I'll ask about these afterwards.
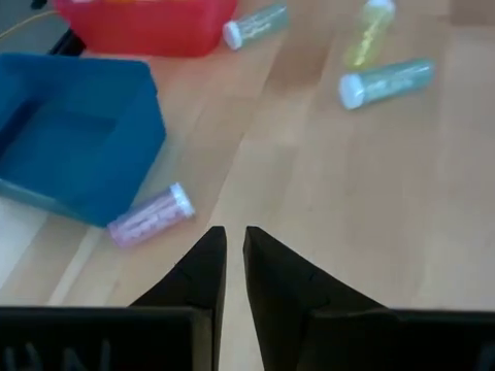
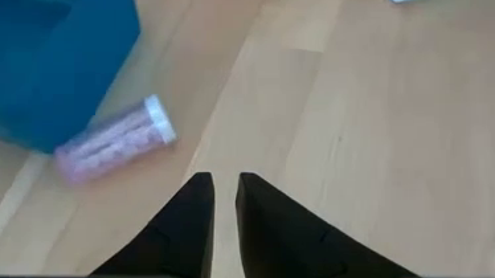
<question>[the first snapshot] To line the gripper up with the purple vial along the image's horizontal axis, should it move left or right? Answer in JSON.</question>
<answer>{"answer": "left"}</answer>
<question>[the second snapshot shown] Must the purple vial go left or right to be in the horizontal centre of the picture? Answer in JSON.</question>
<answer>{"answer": "right"}</answer>
